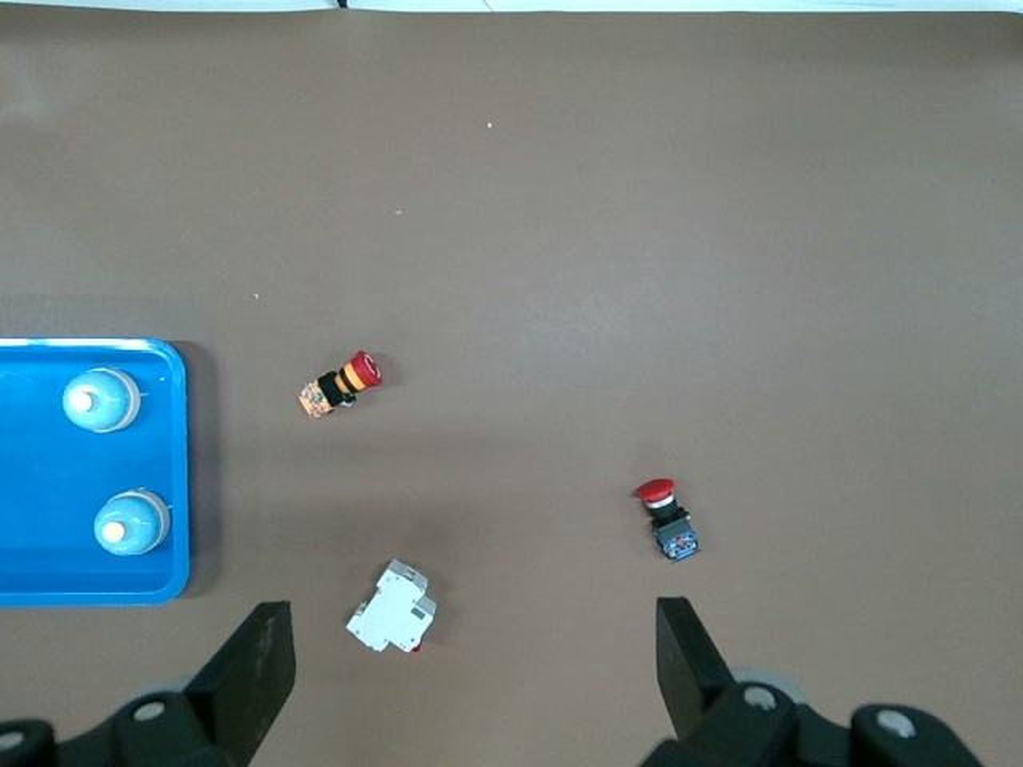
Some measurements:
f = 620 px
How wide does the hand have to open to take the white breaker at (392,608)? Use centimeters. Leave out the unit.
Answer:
6.5
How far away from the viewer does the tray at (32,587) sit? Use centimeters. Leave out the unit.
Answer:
61.9
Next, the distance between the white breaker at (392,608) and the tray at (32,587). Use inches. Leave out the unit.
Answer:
14.4
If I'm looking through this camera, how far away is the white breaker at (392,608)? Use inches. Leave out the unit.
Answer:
23.9
